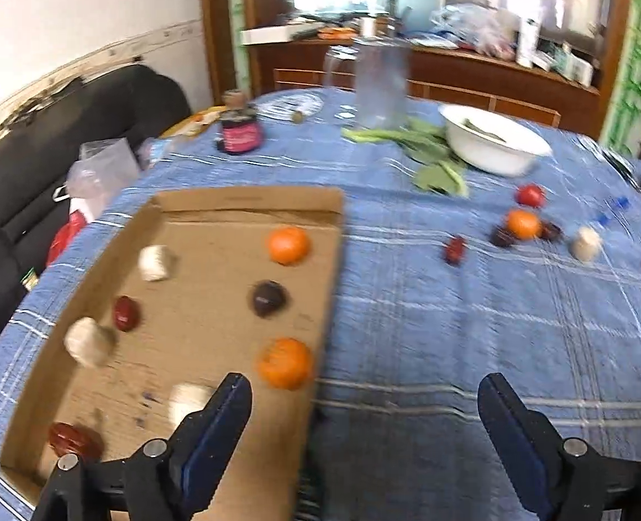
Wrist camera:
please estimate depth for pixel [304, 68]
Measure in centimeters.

106.2 cm.

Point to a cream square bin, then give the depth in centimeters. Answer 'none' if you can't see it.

none

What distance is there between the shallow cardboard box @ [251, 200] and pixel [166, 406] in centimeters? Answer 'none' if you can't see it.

19.7 cm.

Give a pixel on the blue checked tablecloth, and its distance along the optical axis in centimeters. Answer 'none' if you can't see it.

[478, 332], 21.8 cm

